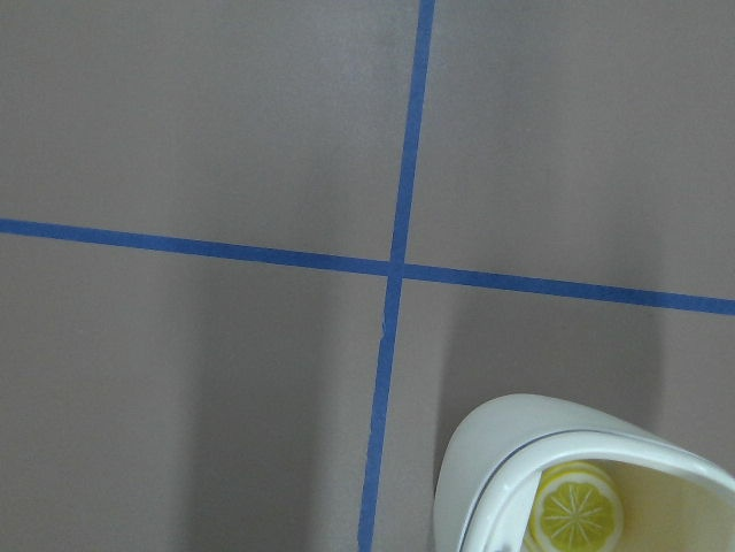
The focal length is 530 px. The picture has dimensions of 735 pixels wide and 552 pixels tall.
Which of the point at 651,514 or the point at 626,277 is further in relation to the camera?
the point at 626,277

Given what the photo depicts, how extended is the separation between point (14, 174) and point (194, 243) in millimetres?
136

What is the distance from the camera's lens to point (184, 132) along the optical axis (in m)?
0.366

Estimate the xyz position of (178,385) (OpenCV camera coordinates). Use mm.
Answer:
(-129, 75, 359)

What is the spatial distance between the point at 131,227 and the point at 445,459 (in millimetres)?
259

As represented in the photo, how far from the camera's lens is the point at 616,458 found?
0.219 meters

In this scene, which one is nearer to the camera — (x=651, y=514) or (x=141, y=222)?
(x=651, y=514)

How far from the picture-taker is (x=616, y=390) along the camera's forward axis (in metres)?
0.353

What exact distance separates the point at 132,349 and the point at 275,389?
0.331ft

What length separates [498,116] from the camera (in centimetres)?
36.1

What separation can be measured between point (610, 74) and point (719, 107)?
77 millimetres

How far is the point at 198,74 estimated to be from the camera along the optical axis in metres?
0.367

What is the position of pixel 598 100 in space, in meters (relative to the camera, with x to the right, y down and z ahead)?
(0.156, -0.118, 0.360)

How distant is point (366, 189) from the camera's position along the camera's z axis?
36.1cm

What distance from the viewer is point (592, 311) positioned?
355mm

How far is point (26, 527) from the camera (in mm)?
358

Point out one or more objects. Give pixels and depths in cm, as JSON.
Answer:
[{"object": "lemon", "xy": [578, 507], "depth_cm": 33.5}]
